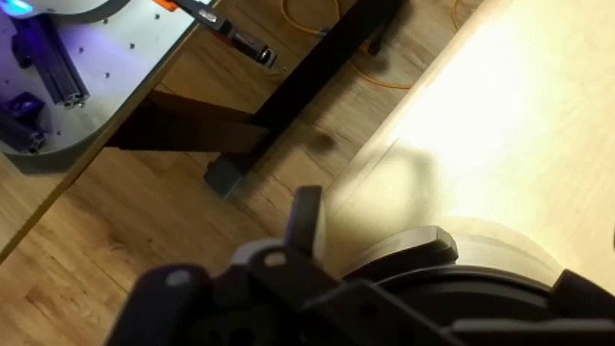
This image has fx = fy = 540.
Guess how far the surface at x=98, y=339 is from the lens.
156.2 centimeters.
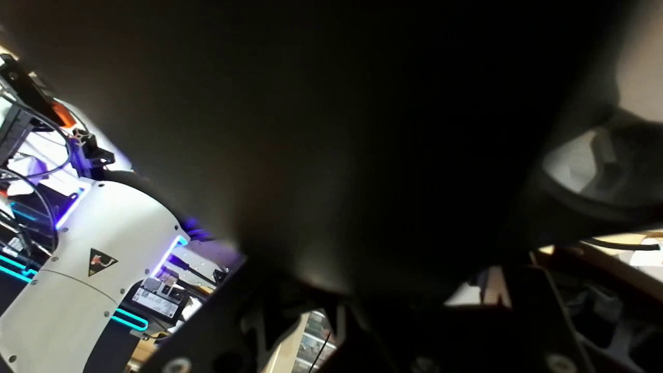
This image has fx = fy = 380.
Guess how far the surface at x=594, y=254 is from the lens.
11.7 centimeters.
